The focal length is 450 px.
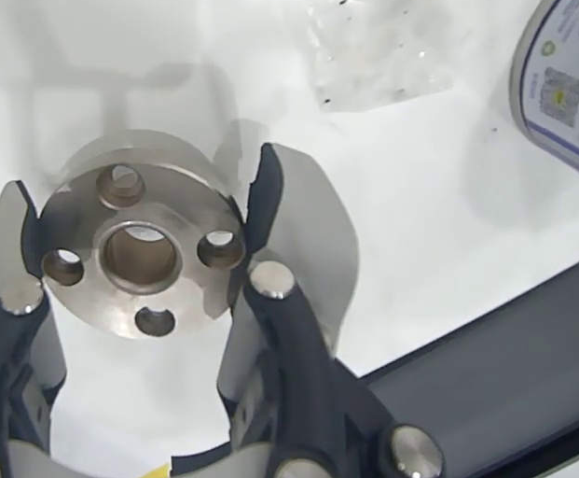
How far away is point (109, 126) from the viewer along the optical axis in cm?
11.6

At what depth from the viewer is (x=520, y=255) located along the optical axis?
187mm

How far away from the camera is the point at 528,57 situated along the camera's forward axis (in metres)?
0.132

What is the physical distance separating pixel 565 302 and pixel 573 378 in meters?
0.166

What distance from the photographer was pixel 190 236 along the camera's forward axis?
0.108 meters

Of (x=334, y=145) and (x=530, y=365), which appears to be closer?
(x=334, y=145)

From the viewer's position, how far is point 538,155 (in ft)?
0.523

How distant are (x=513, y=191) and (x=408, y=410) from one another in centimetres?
50.3

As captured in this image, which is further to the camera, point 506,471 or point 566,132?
point 506,471

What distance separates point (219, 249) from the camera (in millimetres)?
115

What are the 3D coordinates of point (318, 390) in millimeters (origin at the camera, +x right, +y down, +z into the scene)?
(4, 24, 77)

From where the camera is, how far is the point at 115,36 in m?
0.102

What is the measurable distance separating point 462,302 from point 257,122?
11.5 cm

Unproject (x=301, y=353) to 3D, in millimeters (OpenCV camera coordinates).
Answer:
(1, 19, 81)

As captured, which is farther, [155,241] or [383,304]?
[383,304]

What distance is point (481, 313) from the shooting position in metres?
0.203

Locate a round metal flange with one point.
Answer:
(140, 231)
